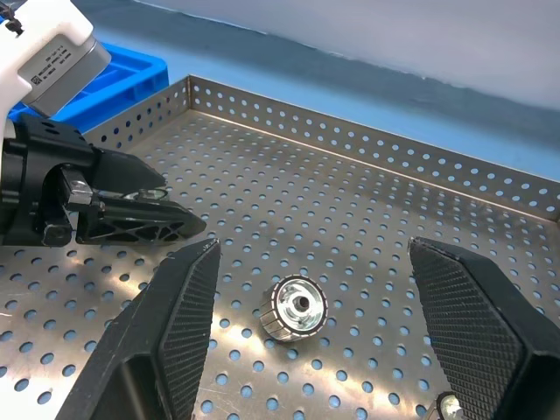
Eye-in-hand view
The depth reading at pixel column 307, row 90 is 540mm.
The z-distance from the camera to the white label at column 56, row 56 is 149mm.
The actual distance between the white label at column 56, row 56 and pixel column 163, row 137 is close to 225mm.
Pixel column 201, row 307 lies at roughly 84mm from the camera.
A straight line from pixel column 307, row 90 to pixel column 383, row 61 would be 227mm long.
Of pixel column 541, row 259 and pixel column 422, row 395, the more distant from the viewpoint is pixel column 541, row 259.
